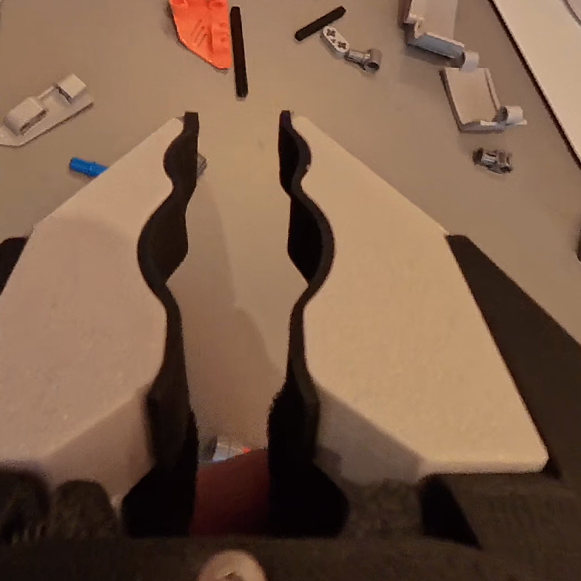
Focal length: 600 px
farther target (the grey table near (417, 148), the point at (330, 491)): the grey table near (417, 148)
viewer distance to the point at (81, 64): 223 millimeters
depth of the black rod near (237, 51): 242 millimeters
measured depth of the point at (325, 501): 199 millimeters
the point at (451, 7) z distance from camera: 285 millimeters
the point at (207, 243) distance from lens: 219 millimeters
